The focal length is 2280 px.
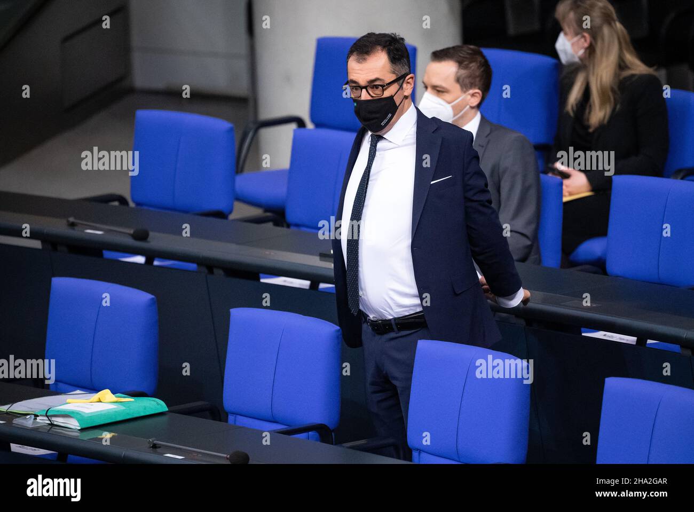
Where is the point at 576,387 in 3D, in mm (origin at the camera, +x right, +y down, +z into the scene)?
(667, 381, 6621)

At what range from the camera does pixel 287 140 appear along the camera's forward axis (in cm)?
1307

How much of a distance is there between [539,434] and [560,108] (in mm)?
3853

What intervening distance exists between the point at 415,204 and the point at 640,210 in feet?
7.68

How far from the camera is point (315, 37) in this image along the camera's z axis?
492 inches

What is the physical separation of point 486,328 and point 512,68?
4482 millimetres

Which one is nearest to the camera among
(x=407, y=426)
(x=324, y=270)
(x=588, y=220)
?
(x=407, y=426)

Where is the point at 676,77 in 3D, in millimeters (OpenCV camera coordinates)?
(1979, -1071, 13695)

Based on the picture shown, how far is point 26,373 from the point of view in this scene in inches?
303

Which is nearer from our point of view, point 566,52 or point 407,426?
point 407,426

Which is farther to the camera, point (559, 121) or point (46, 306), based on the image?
point (559, 121)

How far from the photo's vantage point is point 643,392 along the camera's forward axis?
521 cm

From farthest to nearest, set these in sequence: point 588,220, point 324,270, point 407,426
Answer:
point 588,220 > point 324,270 > point 407,426

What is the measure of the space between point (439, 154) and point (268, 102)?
735 cm

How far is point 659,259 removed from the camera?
789 cm

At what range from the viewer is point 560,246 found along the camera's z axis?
8258mm

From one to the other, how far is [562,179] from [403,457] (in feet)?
9.88

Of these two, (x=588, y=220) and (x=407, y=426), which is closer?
(x=407, y=426)

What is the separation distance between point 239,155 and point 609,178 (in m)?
2.44

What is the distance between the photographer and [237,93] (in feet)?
62.7

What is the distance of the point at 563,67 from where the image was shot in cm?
1119

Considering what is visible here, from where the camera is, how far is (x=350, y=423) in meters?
7.45

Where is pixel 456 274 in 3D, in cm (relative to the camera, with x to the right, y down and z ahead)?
(28, 5, 584)
